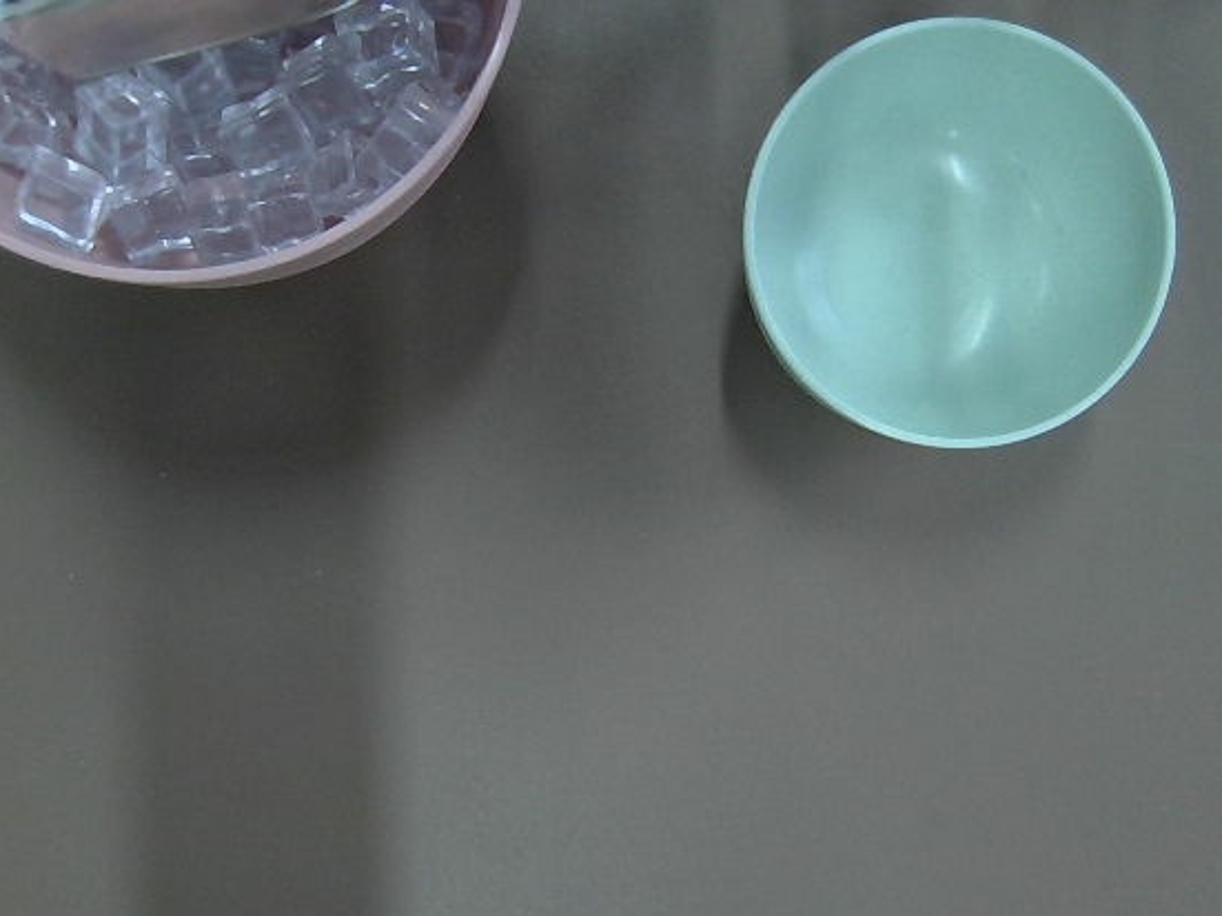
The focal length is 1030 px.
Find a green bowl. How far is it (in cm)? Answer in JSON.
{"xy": [959, 209], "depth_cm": 36.4}
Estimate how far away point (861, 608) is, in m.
0.372
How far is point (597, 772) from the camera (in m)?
0.371
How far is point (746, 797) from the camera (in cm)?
37.2
